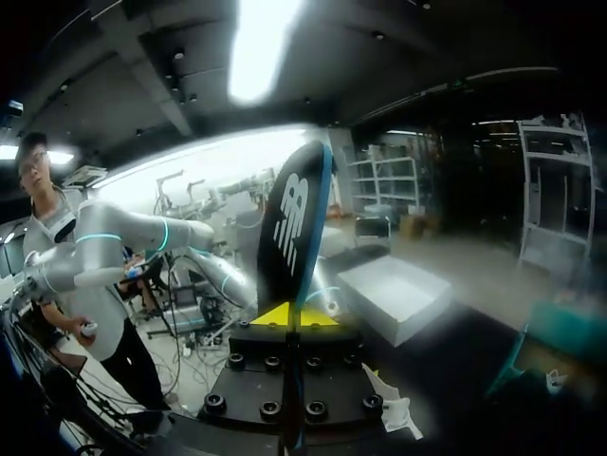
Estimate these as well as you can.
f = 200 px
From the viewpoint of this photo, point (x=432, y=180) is 9.6 feet away.
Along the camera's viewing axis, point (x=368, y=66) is 8.2 feet out.
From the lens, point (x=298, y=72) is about 9.2 feet away.
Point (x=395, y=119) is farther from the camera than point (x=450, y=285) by 11.2 feet.
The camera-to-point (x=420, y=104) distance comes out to 9.5 feet.
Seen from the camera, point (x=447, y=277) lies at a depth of 5.8 feet.
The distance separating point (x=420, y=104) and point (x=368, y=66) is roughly 4.5 feet.
